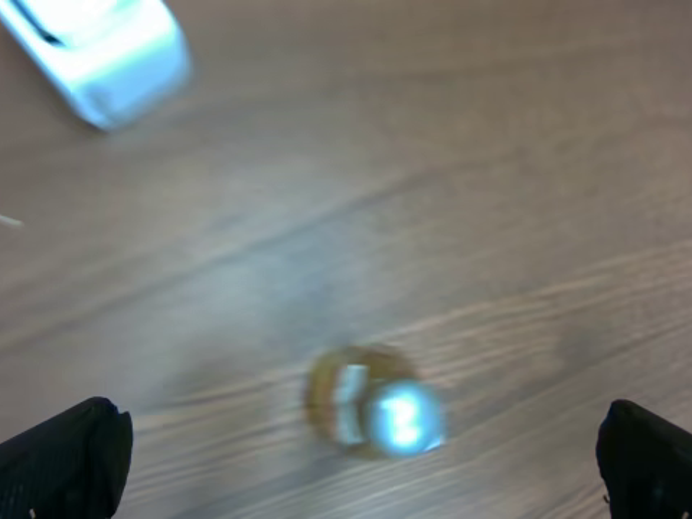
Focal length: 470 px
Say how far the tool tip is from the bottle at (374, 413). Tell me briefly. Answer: Roughly 11.0 centimeters.
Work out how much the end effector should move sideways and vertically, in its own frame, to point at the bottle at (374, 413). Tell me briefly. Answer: It's 1.1 centimeters right and 7.4 centimeters down.
